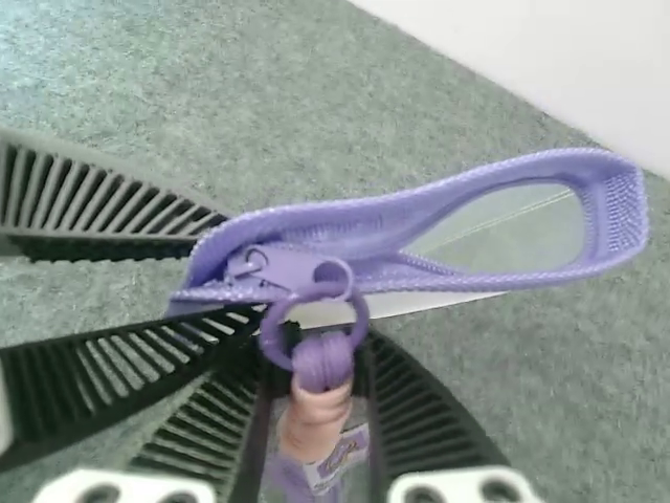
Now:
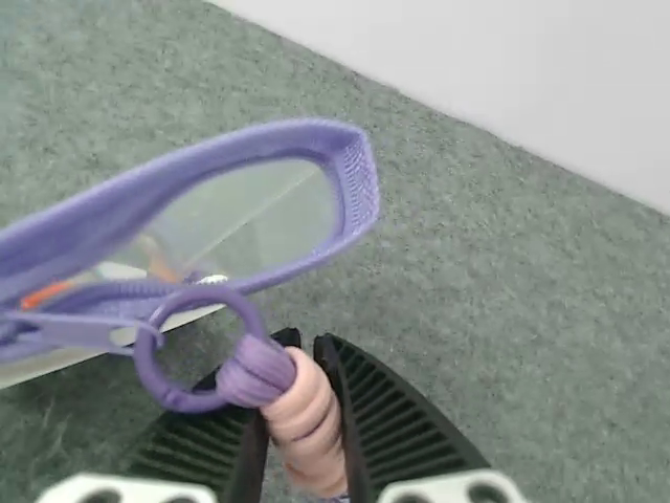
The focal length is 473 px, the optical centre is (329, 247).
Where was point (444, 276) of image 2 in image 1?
[617, 332]
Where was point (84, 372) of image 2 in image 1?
hidden
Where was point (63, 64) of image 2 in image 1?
[285, 80]
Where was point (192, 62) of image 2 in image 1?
[391, 88]
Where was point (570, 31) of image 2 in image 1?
out of view
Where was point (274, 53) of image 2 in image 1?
[467, 88]
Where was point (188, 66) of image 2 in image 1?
[388, 92]
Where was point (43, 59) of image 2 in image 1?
[271, 73]
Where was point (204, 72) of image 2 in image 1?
[401, 99]
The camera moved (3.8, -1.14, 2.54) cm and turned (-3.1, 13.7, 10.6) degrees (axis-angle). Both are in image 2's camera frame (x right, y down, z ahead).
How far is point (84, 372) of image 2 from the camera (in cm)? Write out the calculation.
Same point in image 1: hidden, so can't triangulate
Estimated depth ≈ 26.5 cm
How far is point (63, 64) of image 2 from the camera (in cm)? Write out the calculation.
Same point in image 1: (285, 80)
Lens distortion: small
With the camera's turn undone = (285, 80) rotated by (3.1, -13.7, -10.6) degrees = (128, 62)
Shift in x = 128 − 63 = 65 px
Pixels from centre = 128 − 329 = -201 px
Depth = (focal length × move right − pixels from centre × move ahead) / shift = (473 × 3.8 − (-201) × 2.54) / 65 = (1797.4 − (-510.54)) / 65 = 2307.94 / 65 = 35.5 cm
